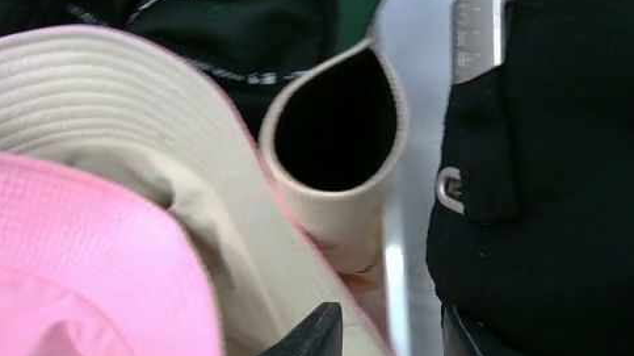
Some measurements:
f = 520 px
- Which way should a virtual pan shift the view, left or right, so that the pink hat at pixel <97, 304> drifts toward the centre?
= left
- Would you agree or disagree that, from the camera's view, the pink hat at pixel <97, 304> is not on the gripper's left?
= disagree
